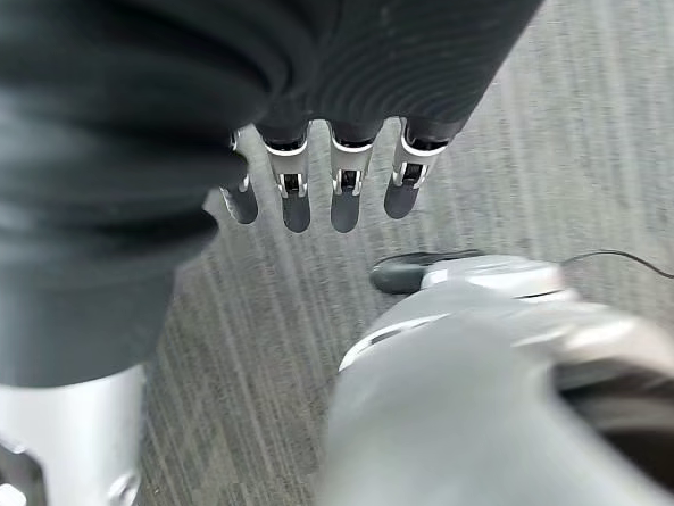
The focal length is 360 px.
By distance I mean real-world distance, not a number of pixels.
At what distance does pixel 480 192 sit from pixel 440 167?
0.083 meters

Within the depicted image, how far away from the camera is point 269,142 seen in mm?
134

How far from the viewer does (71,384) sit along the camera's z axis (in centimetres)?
5.8

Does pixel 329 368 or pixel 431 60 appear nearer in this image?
pixel 431 60

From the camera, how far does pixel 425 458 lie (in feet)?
0.419

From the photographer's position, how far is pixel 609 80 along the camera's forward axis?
0.626 m

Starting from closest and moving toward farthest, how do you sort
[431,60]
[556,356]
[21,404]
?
[21,404]
[431,60]
[556,356]

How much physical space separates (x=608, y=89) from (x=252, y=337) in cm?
73.1

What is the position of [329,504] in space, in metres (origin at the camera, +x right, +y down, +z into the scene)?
(-0.003, 0.096, 0.133)

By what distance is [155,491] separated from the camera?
27.58 inches

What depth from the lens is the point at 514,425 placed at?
5.18 inches

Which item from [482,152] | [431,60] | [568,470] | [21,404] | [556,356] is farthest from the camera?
[482,152]

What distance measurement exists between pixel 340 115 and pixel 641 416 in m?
0.175

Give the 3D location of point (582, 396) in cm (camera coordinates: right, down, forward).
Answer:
(10.8, 6.4, 16.5)

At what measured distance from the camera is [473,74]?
0.270 feet

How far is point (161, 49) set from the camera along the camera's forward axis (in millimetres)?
44

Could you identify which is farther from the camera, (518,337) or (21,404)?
(518,337)

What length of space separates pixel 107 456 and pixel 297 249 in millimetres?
576

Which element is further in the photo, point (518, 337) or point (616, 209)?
point (616, 209)

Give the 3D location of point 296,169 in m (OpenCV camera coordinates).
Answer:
(-0.018, -0.036, 0.159)

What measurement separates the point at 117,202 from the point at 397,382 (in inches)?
6.15

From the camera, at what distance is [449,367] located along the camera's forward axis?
17.5 centimetres

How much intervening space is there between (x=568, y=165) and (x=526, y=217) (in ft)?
0.346
